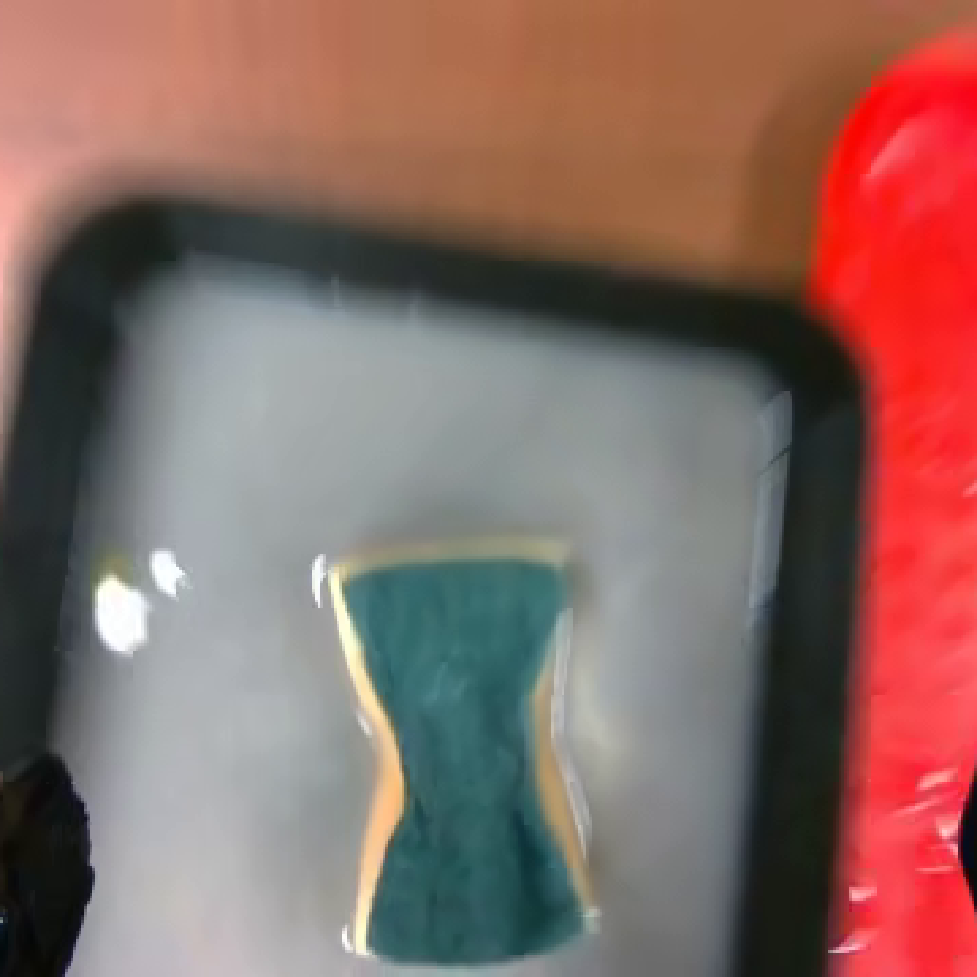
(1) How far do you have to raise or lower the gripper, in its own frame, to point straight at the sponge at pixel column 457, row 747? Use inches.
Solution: Down: 2.4 inches.
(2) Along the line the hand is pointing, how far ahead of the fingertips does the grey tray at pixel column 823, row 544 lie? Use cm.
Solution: 11.4 centimeters.
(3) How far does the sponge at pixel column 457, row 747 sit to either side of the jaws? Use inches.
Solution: Left: 0.5 inches.
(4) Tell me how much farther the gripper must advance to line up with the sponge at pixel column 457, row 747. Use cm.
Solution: 7.4 centimeters.
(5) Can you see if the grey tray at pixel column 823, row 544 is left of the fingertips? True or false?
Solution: False.
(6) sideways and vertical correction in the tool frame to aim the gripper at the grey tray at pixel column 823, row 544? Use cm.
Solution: Right: 7.2 centimeters, then down: 3.2 centimeters.
